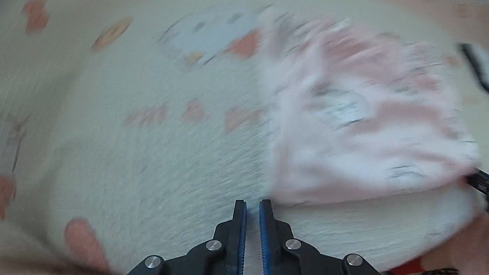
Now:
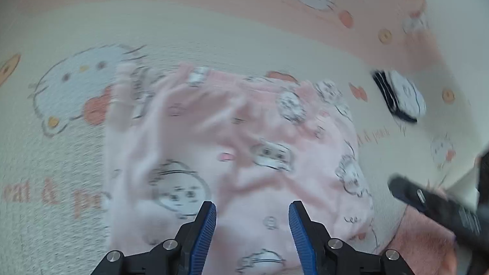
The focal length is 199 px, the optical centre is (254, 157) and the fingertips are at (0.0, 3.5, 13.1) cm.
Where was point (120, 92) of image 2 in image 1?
[272, 31]
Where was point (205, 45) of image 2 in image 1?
[319, 5]
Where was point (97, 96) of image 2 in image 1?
[241, 34]
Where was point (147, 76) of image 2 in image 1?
[292, 21]
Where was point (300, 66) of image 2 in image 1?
[402, 32]
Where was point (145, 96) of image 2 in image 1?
[297, 35]
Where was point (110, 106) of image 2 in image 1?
[263, 41]
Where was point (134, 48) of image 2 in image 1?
[264, 4]
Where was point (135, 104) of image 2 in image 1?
[287, 41]
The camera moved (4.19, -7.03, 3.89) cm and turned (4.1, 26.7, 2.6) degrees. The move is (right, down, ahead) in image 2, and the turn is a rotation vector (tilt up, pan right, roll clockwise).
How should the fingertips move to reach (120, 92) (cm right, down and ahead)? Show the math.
Match in image 1: (272, 31)
Lens distortion: too large to triangulate
Estimated depth ≈ 15.1 cm
Right of the camera ≈ -12.7 cm
Down from the camera ≈ -6.1 cm
Offset = (right, down, depth) − fingertips = (-12.7, -6.1, 15.1) − (0.0, 3.5, 13.1) = (-12.7, -9.6, 2.0) cm
Between the fingers? no
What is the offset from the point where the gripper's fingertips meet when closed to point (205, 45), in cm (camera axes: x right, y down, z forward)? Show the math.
Match in image 1: (319, 5)
Lens distortion: too large to triangulate
Estimated depth ≈ 22.7 cm
Right of the camera ≈ -6.4 cm
Down from the camera ≈ -14.6 cm
Offset = (right, down, depth) − fingertips = (-6.4, -14.6, 22.7) − (0.0, 3.5, 13.1) = (-6.4, -18.1, 9.6) cm
Between the fingers? no
